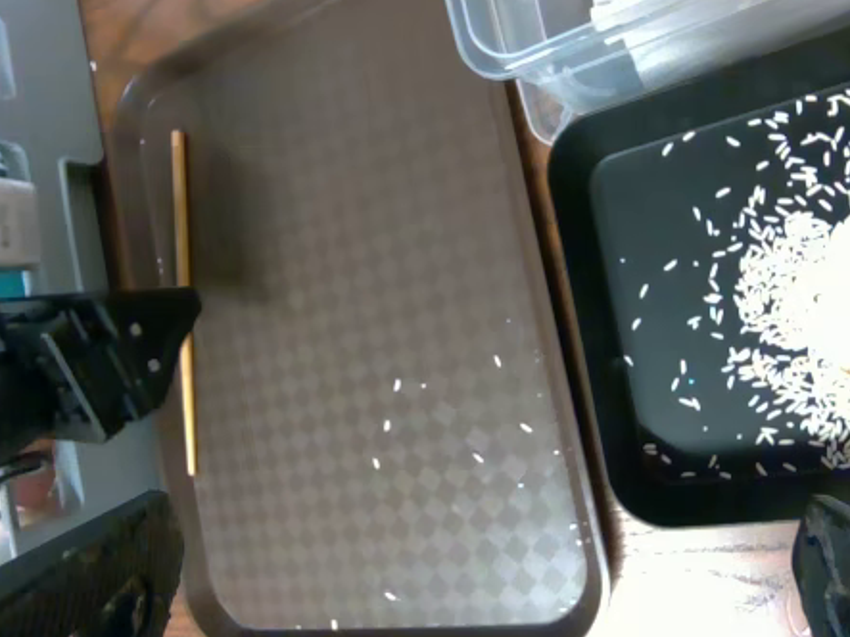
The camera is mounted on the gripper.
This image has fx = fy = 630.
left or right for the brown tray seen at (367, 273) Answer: left
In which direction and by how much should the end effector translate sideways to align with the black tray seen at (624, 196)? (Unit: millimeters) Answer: right 71 mm
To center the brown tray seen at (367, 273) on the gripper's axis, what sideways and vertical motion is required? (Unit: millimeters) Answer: left 69 mm, down 58 mm
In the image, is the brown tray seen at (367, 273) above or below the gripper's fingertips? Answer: above
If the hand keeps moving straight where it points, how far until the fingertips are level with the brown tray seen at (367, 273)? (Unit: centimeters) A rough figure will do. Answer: about 28 cm
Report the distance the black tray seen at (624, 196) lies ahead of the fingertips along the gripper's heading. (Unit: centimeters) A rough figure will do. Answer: about 24 cm
